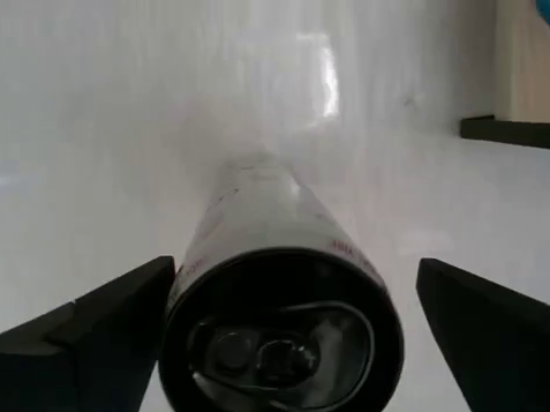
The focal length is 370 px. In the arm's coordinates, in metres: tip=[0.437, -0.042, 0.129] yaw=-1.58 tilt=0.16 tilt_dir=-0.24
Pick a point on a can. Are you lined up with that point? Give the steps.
Can: pixel (284, 339)
Where the gripper would land: (301, 273)
Gap right in the image ≈ -0.008 m
Gap up in the image ≈ -0.002 m
Image right, in the arm's axes = (cos(yaw), sin(yaw)) = (cos(-1.58), sin(-1.58)) = (-0.009, -1.000)
Image up, in the arm's axes = (-sin(yaw), cos(yaw)) = (1.000, -0.009)
Move = gap right * image right + gap up * image up = -0.008 * (-0.009, -1.000) + (-0.002) * (1.000, -0.009) = (-0.002, 0.008) m
New position = tip + move = (0.437, -0.042) + (-0.002, 0.008) = (0.435, -0.034) m
Length of the move = sqrt((-0.002)^2 + 0.008^2) = 0.008 m
Lined up (within 0.02 m)? 0.008 < 0.02, so yes
